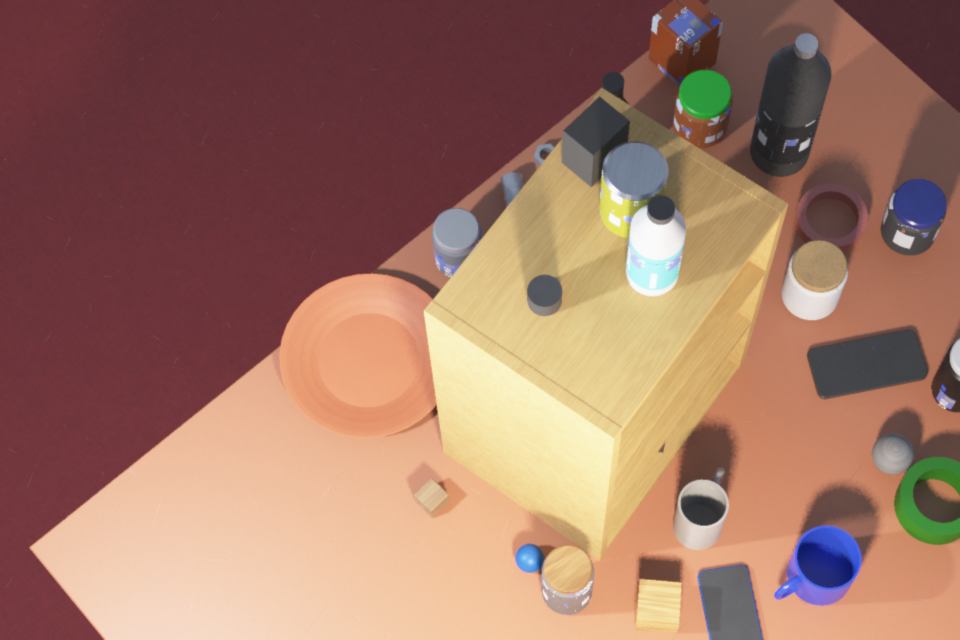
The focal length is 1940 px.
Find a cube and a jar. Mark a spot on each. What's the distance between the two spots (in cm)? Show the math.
Cube: at (431, 498), depth ~ 265.4 cm
Jar: at (454, 238), depth ~ 272.6 cm
Gap in the image plane ~ 35.9 cm
Depth gap = 272.6 - 265.4 = 7.2 cm
Total distance = sqrt(gap in the image plane**2 + depth gap**2) = sqrt(35.9**2 + 7.2**2) = 36.6 cm
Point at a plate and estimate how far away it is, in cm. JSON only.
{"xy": [360, 356], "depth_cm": 276.8}
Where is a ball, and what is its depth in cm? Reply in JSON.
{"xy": [529, 558], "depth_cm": 261.3}
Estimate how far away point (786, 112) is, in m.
2.684
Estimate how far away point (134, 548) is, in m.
2.674
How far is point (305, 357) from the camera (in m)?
2.763
